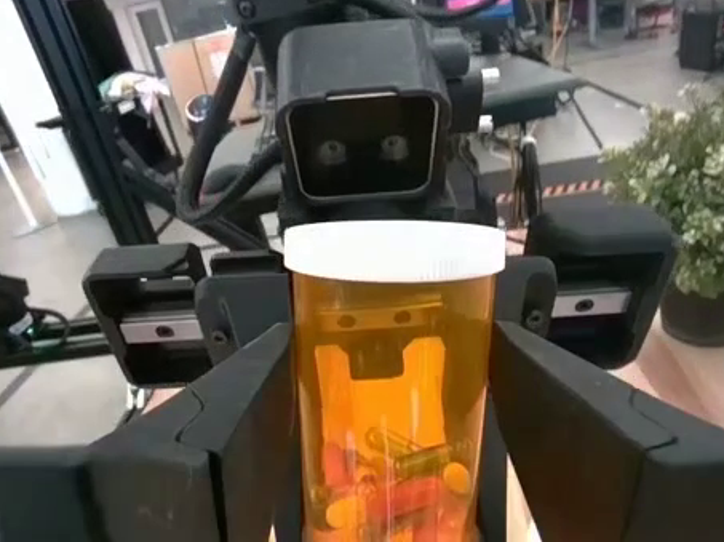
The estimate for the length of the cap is 4 cm.
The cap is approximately 1 cm in width.
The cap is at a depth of 9 cm.
